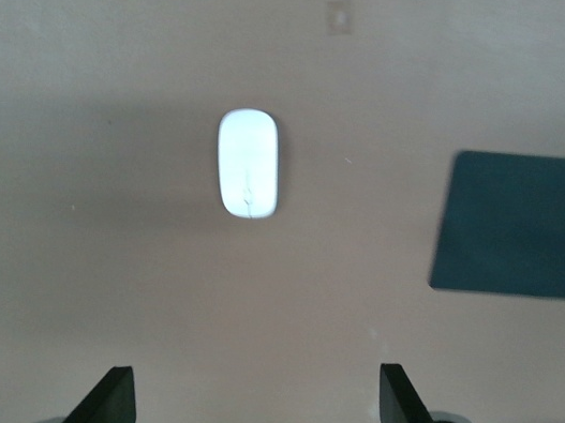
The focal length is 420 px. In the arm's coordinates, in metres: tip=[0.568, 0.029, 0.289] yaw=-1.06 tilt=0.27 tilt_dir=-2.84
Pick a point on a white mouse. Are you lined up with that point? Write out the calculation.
White mouse: at (247, 136)
Spot straight below the gripper: (291, 176)
Error right in the picture ≈ -0.044 m
Error up in the picture ≈ 0.044 m
Picture right, in the arm's axes = (cos(yaw), sin(yaw)) = (cos(-1.06), sin(-1.06)) = (0.489, -0.872)
Picture up, in the arm's axes = (-sin(yaw), cos(yaw)) = (0.872, 0.489)
Move = error right × picture right + error up × picture up = -0.044 × (0.489, -0.872) + 0.044 × (0.872, 0.489) = (0.017, 0.060) m
New position = tip + move = (0.568, 0.029) + (0.017, 0.060) = (0.585, 0.089) m
Length of the move = √(0.017² + 0.060²) = 0.062 m
Lined up (within 0.02 m)? 0.062 ≥ 0.02, so no
